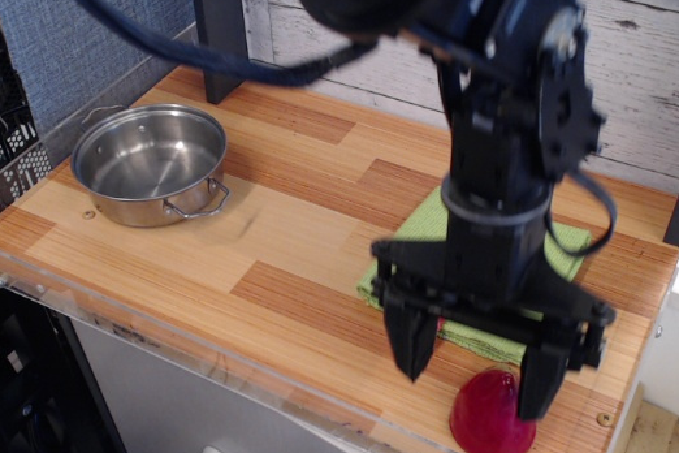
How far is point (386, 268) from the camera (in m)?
0.346
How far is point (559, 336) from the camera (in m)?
0.317
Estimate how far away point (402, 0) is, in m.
0.181
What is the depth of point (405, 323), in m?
0.344
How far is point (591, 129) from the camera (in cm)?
28.1
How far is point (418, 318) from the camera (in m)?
0.346
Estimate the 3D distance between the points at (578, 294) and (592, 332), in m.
0.016
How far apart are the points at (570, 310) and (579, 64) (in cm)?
10.0
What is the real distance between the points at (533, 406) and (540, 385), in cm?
1.5
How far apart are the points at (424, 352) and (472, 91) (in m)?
0.133
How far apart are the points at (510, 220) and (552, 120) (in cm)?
4.1
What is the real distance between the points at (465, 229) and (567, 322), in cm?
6.0
